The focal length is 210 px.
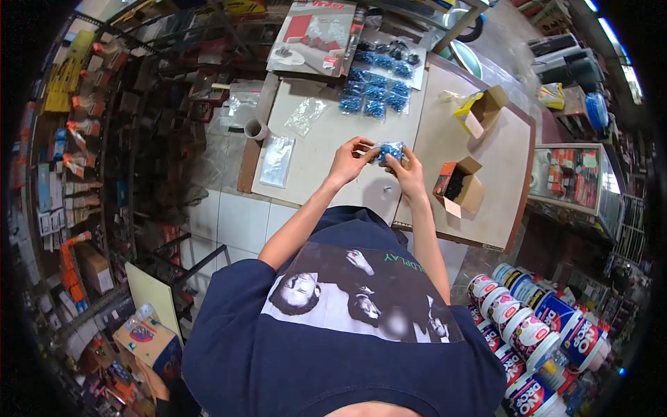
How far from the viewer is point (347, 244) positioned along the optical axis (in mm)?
373

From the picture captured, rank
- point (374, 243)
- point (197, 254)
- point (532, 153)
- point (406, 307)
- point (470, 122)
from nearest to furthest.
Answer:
point (406, 307) < point (374, 243) < point (470, 122) < point (532, 153) < point (197, 254)

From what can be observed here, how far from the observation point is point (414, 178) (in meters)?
0.442

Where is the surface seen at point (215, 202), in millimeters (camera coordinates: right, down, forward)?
(-900, -40, 1426)

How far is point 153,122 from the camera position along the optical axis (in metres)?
1.092

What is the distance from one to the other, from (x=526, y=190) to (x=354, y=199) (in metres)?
0.850

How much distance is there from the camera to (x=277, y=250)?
388 millimetres

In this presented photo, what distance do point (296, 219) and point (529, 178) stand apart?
103.8 centimetres

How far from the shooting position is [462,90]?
0.613m

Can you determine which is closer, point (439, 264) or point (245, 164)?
point (439, 264)

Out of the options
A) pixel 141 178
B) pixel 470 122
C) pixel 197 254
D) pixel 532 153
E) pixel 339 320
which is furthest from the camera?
pixel 197 254

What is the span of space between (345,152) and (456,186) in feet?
1.389

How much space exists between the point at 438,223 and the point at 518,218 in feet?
1.581

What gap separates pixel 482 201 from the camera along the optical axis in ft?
2.232

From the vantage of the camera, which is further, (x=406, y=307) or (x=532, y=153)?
(x=532, y=153)

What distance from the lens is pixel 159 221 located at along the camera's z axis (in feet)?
3.997

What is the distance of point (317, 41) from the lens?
476 mm

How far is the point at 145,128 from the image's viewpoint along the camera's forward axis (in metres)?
1.075

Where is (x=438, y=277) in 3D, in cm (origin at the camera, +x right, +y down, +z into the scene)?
(21.7, 14.8, 39.8)

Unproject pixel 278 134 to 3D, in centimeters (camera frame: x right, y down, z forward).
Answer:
(-17.7, -22.7, 61.7)

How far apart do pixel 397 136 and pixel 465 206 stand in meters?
0.323

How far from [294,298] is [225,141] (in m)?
1.437

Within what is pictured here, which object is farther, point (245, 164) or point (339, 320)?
point (245, 164)
